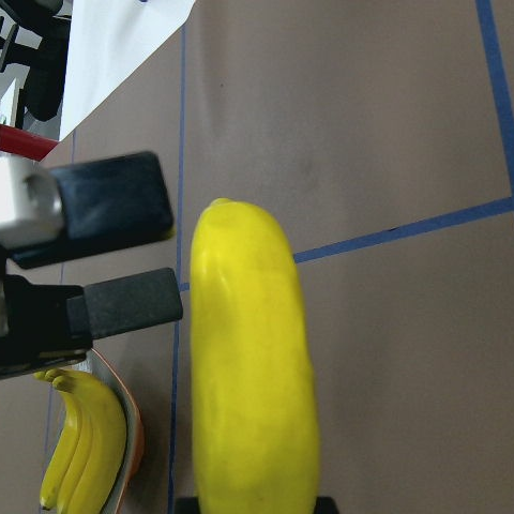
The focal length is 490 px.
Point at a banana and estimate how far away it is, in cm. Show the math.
Location: (255, 412)
Endpoints: (192, 357), (309, 355)
Apparent size = √((309 − 192)² + (357 − 355)²) = 117 px
True size ≈ 2.8 cm
Depth = focal length × true size ÷ apparent size = 490 × 2.8 ÷ 117 = 11.7 cm
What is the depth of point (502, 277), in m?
0.33
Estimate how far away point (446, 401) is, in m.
0.34
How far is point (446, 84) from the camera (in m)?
0.38
